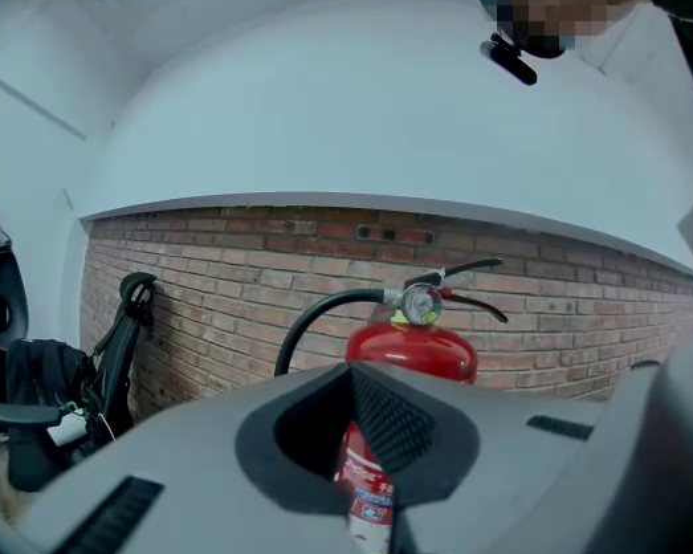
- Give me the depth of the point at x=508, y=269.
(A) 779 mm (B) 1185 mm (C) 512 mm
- C
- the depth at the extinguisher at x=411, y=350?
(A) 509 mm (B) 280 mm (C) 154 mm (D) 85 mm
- C
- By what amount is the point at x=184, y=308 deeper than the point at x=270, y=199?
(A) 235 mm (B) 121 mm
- B
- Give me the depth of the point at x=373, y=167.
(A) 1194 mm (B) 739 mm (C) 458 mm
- C
